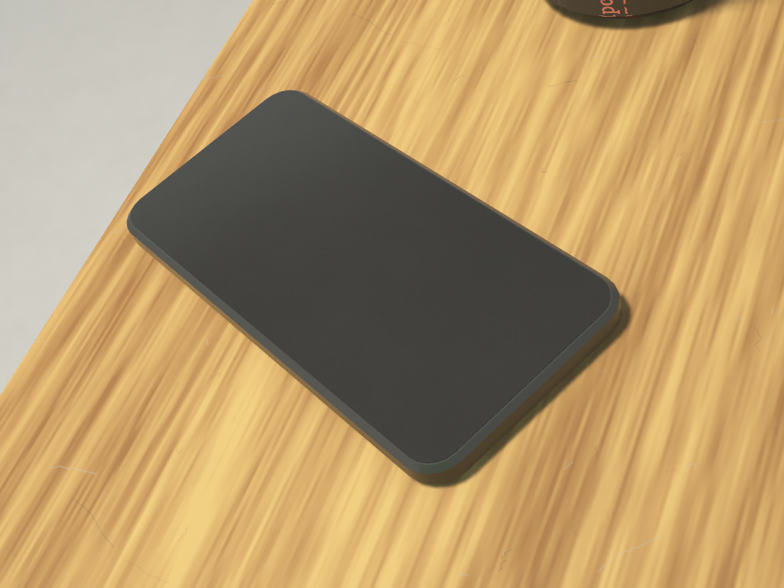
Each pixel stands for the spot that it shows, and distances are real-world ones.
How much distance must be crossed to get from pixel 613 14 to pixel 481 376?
0.446 feet

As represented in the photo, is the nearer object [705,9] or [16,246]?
[705,9]

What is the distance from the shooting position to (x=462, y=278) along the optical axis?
13.15 inches

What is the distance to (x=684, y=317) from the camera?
31.7 cm

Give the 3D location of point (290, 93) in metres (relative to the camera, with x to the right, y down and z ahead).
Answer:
(-0.032, -0.064, 0.402)

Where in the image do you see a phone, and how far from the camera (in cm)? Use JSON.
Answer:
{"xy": [376, 282], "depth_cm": 34.1}

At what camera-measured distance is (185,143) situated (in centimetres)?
41.4

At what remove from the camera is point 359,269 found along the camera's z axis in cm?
34.6

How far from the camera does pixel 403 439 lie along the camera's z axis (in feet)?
1.007

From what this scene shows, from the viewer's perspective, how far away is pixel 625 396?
12.10 inches

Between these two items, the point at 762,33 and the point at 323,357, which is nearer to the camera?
the point at 323,357

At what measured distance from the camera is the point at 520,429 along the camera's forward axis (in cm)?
31.0

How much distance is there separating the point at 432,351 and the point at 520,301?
0.026 meters

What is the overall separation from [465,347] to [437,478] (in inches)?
1.40

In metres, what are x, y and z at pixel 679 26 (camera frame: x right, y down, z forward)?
(0.087, -0.081, 0.385)

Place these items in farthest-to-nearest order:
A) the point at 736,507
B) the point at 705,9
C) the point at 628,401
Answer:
the point at 705,9 → the point at 628,401 → the point at 736,507

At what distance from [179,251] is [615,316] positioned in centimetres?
13.0

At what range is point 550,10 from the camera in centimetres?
40.6
